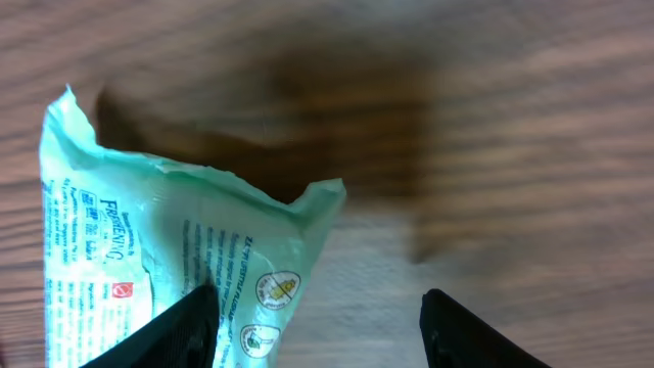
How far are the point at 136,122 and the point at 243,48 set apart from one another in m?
0.04

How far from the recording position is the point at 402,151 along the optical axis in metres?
0.10

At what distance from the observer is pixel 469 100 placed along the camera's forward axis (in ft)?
0.29

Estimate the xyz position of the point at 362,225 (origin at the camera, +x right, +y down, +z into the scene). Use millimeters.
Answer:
(12, 13, 105)

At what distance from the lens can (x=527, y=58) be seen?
0.09 m

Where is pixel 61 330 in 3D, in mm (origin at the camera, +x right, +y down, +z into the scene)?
(-76, 43, 95)

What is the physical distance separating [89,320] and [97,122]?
5.8cm

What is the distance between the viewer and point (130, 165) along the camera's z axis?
8.5 cm

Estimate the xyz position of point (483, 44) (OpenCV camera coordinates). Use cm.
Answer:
(4.1, -3.5, 8.4)

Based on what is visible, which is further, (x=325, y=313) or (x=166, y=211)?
(x=325, y=313)

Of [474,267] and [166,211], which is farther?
[474,267]

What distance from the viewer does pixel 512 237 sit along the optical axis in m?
0.10

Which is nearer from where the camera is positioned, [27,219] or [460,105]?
[460,105]

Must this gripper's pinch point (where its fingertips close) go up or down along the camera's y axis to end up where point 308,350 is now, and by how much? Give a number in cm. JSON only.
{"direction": "down", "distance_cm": 2.8}

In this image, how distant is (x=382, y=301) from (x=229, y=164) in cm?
6.9

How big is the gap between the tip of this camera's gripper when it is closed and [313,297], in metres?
0.02

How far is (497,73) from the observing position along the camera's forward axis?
0.284 feet

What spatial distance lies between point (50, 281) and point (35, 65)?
0.06 meters

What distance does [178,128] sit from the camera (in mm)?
97

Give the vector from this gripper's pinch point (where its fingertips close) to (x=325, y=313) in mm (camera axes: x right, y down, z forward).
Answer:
(1, 12, 23)

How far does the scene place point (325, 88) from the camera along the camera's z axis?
91 millimetres

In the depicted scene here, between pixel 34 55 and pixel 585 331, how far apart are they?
0.19 meters

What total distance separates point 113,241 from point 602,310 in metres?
0.15

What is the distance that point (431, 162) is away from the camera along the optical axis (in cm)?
9.6

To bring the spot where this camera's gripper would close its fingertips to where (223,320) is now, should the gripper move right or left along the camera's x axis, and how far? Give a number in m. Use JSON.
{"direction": "left", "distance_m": 0.028}
